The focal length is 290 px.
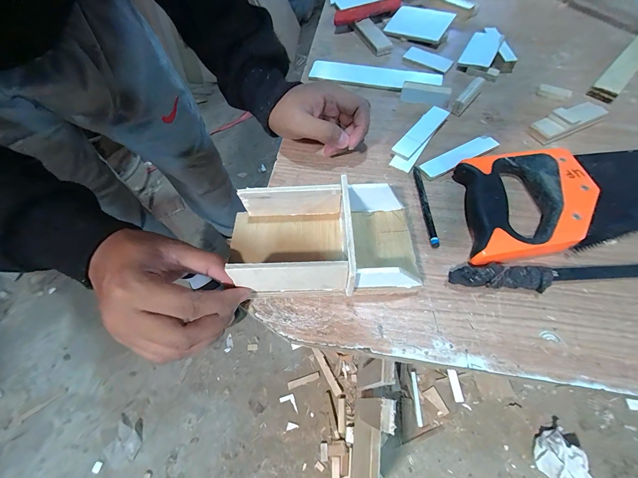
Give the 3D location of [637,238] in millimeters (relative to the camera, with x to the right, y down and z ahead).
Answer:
(308, 0, 277)

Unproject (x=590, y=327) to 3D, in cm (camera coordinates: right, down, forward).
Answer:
(22.8, 7.5, 24.1)

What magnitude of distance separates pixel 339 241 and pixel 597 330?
22.8 cm

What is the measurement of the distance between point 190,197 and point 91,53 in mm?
393

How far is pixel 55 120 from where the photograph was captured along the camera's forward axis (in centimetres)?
44.1

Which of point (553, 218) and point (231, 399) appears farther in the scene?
point (231, 399)

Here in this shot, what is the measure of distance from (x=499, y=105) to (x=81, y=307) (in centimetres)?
131.6

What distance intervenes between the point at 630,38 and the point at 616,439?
1015 mm

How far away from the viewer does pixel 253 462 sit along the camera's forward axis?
805mm

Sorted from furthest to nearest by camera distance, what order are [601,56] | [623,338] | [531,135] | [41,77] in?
[601,56] → [41,77] → [531,135] → [623,338]

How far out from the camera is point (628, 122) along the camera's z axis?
0.37 meters

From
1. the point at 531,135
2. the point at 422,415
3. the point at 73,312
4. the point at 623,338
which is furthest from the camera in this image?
the point at 73,312

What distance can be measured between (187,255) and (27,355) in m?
1.16

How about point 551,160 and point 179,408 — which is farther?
point 179,408

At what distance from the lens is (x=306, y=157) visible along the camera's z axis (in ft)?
1.14

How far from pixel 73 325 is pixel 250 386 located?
2.149ft

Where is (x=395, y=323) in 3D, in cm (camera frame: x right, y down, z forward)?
(6.6, 7.2, 24.5)

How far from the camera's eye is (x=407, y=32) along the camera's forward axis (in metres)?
0.47

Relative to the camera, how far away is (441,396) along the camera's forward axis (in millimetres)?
864

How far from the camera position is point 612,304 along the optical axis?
250 millimetres

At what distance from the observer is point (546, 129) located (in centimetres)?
34.8

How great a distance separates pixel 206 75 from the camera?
1.48 meters

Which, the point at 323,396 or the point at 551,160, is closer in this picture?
the point at 551,160
